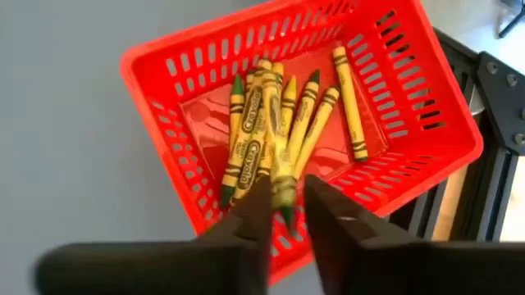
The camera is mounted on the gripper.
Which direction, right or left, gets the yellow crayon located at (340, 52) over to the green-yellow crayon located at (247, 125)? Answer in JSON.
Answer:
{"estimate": "left"}
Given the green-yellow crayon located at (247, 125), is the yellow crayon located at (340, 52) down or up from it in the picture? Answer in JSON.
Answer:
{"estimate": "up"}
